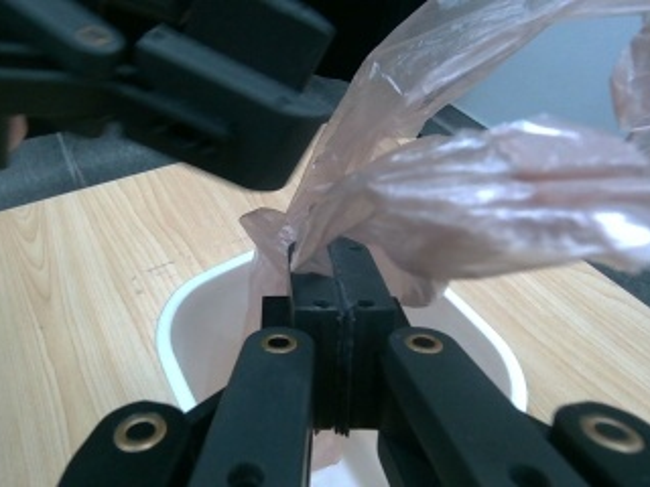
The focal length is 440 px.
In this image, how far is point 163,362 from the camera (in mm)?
162

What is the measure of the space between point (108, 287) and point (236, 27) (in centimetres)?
31.0

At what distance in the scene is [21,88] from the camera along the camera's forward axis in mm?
75

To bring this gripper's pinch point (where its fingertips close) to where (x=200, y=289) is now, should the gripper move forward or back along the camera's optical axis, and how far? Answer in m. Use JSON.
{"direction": "forward", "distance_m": 0.079}

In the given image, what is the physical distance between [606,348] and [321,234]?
0.384 m

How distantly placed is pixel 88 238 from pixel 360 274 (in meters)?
0.396

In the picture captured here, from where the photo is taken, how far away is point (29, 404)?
0.962 ft

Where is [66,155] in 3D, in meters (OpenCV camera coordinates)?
(-0.907, -0.310, 1.464)

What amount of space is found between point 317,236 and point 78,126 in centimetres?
5.9

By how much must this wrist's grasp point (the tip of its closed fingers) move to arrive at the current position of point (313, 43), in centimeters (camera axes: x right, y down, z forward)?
(-0.2, -6.7, 2.2)

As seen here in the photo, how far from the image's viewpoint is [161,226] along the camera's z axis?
431mm

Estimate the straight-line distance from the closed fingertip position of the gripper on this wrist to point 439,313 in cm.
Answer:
11.6

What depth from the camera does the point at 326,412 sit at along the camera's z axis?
0.079 metres

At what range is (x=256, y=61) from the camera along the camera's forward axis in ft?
0.446

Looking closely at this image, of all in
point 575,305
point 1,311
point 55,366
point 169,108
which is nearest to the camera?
point 169,108

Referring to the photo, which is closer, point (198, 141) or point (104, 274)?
point (198, 141)

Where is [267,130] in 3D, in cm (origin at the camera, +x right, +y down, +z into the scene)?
(-1.3, -2.4, 9.4)

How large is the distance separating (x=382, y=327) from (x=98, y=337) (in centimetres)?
32.6

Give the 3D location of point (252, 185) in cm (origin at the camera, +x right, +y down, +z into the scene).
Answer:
(-1.7, -1.3, 10.2)

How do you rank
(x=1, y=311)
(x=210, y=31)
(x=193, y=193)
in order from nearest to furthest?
(x=210, y=31), (x=1, y=311), (x=193, y=193)

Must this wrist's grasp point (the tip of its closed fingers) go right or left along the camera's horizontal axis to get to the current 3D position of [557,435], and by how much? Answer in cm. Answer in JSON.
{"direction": "right", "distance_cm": 3.0}

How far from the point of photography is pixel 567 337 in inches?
15.69

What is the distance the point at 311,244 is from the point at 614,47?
5.053ft

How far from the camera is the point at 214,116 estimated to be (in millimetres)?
92

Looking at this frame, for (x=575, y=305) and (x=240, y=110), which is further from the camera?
(x=575, y=305)

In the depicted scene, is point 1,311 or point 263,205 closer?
point 1,311

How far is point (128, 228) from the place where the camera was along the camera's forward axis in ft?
1.392
